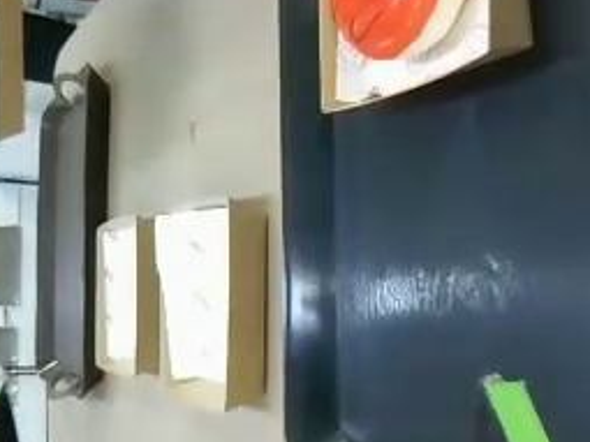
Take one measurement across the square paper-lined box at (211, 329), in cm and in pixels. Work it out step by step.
Actual size ≈ 14.5 cm
Endpoints: (211, 204), (211, 408)
Size in the image = 408 - 204 = 204 px
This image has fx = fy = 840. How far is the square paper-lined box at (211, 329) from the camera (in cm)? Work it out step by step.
Depth = focal length × actual size / size in the image = 840 × 14.5 / 204 = 59.7 cm
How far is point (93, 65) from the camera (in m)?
1.012
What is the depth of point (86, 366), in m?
0.897
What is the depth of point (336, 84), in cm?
42.2
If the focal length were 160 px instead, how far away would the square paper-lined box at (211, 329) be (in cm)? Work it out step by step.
Depth = focal length × actual size / size in the image = 160 × 14.5 / 204 = 11.4 cm
